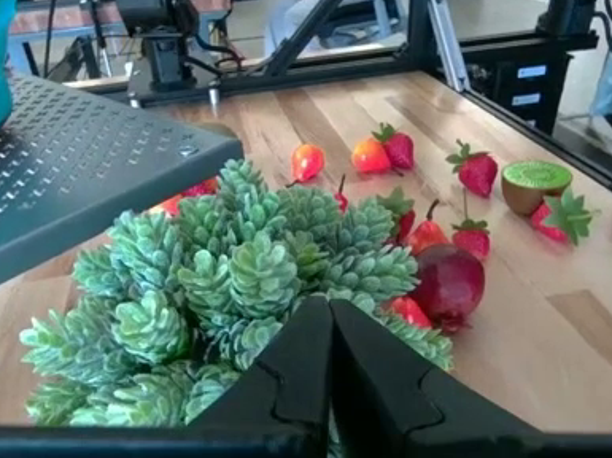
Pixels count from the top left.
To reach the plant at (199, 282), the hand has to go left.
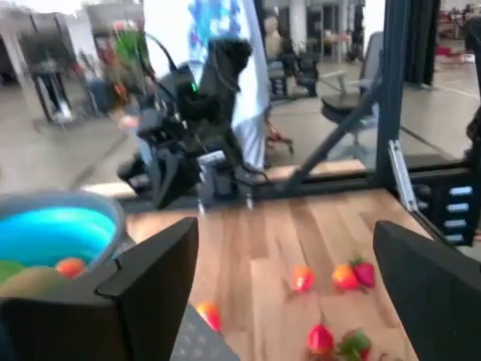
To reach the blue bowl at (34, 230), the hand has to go left.
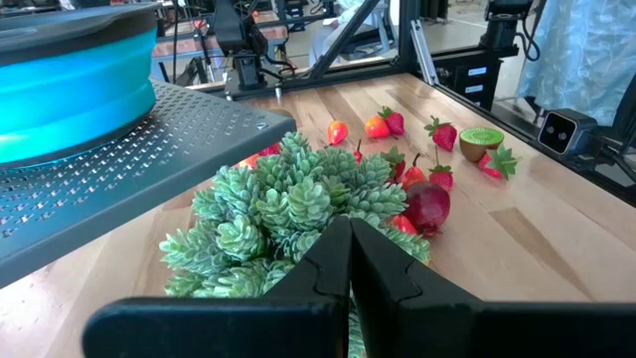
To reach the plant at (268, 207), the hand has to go left.
